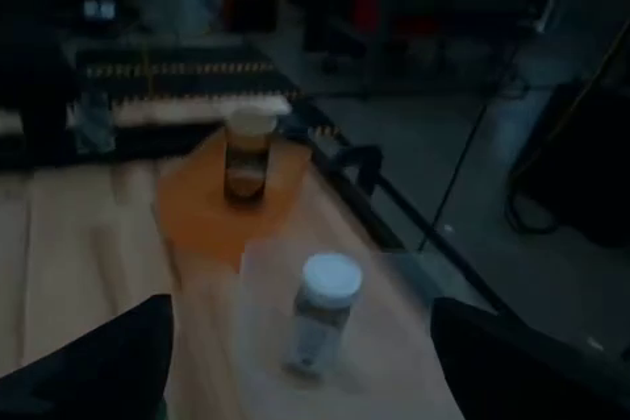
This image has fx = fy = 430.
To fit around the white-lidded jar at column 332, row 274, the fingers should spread 40 millimetres.
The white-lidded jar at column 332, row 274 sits 317 millimetres from the camera.
